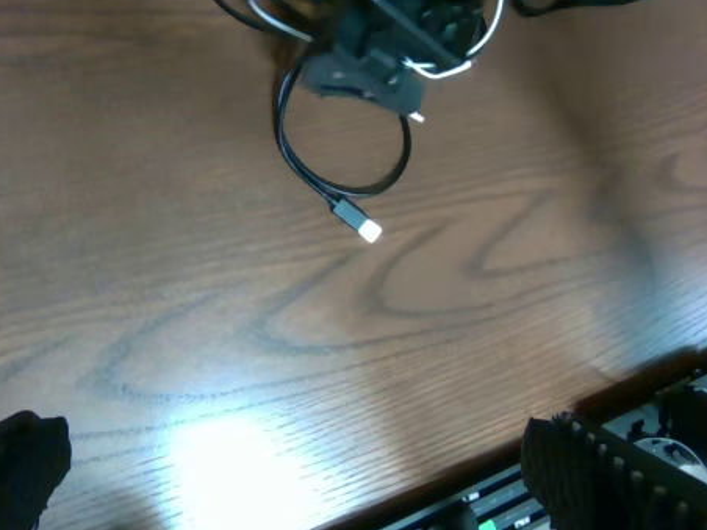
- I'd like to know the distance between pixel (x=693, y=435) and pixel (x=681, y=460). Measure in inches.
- roughly 1.3 inches
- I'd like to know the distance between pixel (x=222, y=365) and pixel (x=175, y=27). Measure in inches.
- roughly 9.7 inches
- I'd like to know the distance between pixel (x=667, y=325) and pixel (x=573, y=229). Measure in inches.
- roughly 5.8 inches
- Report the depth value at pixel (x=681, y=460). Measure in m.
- The camera is 0.480 meters from pixel (x=681, y=460).
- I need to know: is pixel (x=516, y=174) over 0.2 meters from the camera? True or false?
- True
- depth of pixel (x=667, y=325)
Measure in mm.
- Estimated at 528 millimeters.
